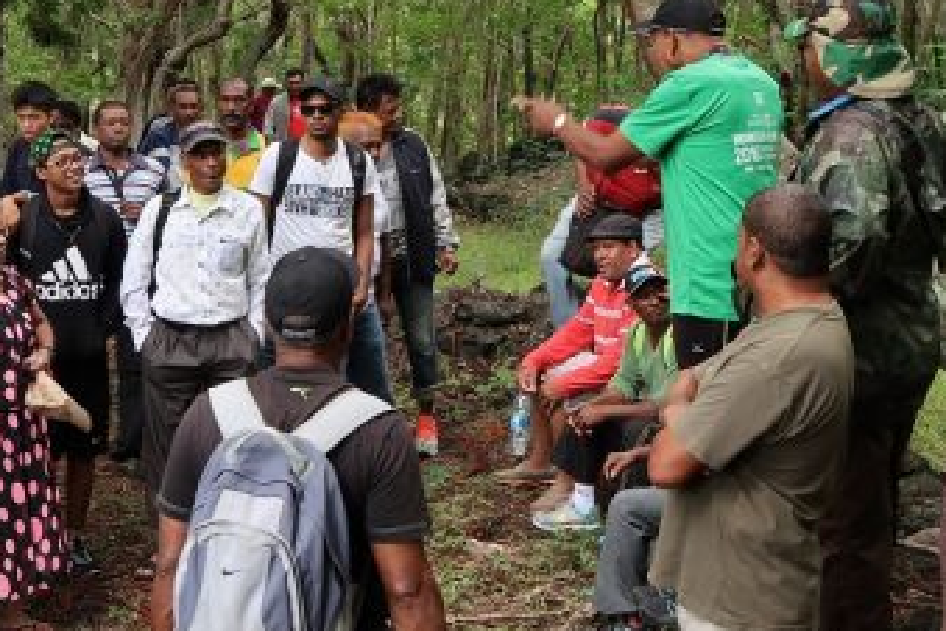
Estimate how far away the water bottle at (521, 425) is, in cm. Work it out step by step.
Edge pixels: (521, 392), (517, 457)
Physical size: about 35.4 cm
Size in pixels = sqrt((521 - 517)^2 + (457 - 392)^2) = 65 px
Focal length: about 1350 px
Depth = focal length * physical size / size in pixels = 1350 * 35.4 / 65 = 735.2 cm
